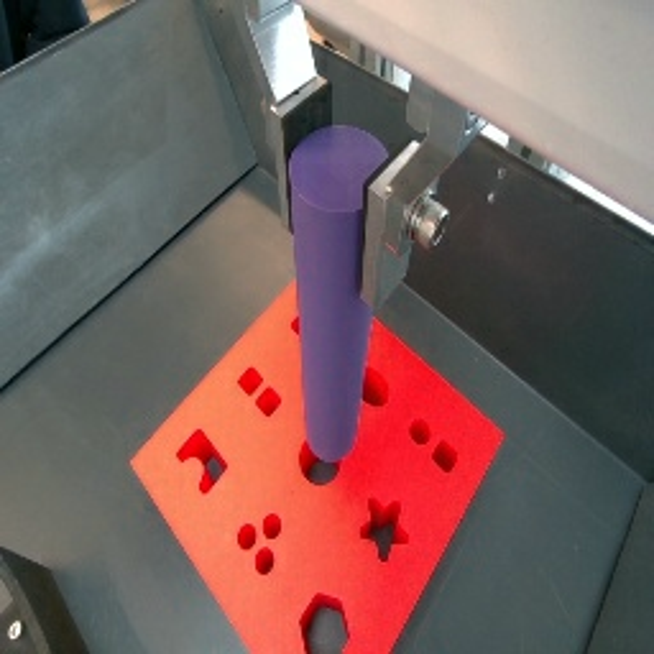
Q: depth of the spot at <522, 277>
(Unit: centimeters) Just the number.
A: 35.6
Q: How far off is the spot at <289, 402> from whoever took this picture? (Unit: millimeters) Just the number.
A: 358
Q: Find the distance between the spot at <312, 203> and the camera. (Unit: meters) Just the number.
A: 0.121
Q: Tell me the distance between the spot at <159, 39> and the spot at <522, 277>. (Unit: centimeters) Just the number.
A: 48.2
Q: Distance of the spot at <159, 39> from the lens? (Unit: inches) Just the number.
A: 20.0
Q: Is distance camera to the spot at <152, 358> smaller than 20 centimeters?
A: no
